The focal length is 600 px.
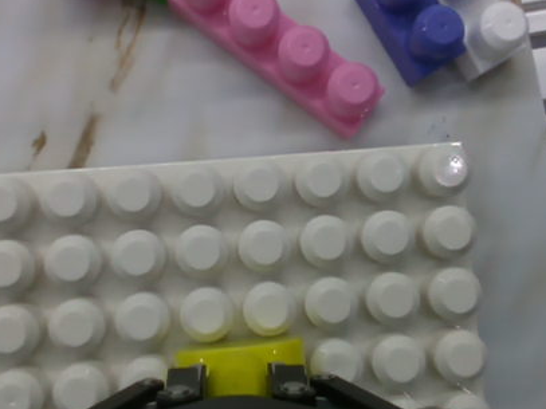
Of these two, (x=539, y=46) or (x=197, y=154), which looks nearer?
(x=197, y=154)

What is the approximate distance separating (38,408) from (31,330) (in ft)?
0.126

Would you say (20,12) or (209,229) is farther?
(20,12)

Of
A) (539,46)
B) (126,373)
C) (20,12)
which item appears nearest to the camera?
(126,373)

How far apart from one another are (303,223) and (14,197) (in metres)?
0.142

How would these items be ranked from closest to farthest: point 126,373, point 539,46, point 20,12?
point 126,373 < point 20,12 < point 539,46

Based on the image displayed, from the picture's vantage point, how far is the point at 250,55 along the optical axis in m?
0.329

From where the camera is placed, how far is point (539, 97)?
36.5 centimetres

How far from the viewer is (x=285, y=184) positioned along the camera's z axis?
0.305m

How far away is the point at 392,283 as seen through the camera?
306mm

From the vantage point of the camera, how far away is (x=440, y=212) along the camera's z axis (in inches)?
12.16

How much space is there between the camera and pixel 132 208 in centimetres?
28.9

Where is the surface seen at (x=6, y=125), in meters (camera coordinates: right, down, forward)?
(-0.147, -0.044, 0.330)

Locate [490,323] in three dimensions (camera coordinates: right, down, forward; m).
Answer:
(0.124, 0.068, 0.354)

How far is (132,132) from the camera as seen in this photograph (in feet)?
1.106

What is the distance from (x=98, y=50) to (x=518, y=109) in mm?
244

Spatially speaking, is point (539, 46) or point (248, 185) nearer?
point (248, 185)

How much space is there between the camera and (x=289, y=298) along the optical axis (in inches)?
11.93

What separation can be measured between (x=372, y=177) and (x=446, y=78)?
0.314 ft

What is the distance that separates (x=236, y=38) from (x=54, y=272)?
152 mm

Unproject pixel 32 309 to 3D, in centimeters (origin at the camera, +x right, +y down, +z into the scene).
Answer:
(-11.8, 5.2, 29.4)

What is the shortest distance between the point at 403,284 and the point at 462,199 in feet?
0.177

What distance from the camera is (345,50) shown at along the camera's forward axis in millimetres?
353
